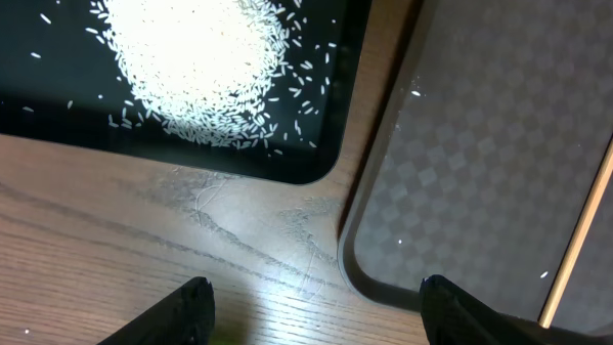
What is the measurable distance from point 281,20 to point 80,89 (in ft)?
0.468

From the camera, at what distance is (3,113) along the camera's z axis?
0.740ft

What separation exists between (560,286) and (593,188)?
0.286 ft

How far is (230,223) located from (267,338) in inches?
4.16

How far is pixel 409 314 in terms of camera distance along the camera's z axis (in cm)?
28.0

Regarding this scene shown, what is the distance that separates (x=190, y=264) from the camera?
0.259m

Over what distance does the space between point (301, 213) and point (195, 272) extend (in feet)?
0.313

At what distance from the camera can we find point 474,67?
236 millimetres

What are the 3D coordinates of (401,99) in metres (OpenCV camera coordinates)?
(0.068, -0.052, 0.237)

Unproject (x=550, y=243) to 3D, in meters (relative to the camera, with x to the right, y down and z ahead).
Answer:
(0.202, 0.059, 0.268)

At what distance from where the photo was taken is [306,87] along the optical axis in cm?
23.2

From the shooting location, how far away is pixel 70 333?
0.875 ft

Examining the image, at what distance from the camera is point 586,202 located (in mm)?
262

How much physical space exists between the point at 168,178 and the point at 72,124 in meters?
0.072

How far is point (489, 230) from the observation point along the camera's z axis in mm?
262

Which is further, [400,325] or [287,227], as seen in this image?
[400,325]

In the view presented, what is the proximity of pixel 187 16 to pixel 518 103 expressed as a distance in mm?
242

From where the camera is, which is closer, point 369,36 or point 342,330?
point 369,36

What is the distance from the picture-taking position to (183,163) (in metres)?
0.228

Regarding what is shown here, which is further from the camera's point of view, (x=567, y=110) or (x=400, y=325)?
(x=400, y=325)

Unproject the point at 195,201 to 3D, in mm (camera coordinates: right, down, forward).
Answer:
(-82, 21, 249)
